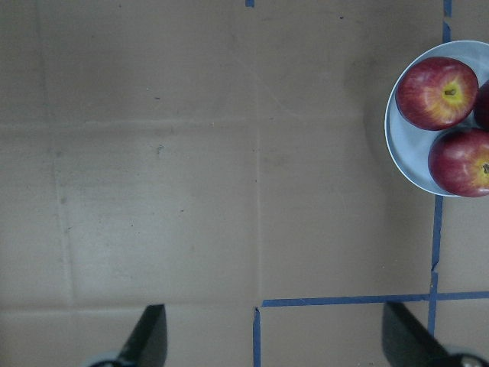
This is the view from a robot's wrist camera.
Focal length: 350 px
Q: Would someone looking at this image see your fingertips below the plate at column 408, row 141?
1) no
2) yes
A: 2)
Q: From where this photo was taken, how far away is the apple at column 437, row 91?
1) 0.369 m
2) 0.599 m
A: 1)
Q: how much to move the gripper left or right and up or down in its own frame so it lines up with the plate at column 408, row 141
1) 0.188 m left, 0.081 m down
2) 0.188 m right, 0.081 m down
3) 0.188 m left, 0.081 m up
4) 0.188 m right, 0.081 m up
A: 4)
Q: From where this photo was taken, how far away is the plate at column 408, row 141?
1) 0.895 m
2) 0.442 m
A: 2)
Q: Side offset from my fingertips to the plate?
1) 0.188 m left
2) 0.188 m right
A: 2)
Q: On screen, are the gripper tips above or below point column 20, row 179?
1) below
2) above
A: 1)
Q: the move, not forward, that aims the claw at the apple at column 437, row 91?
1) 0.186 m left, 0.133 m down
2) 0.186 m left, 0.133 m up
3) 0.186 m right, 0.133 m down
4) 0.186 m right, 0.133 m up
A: 4)
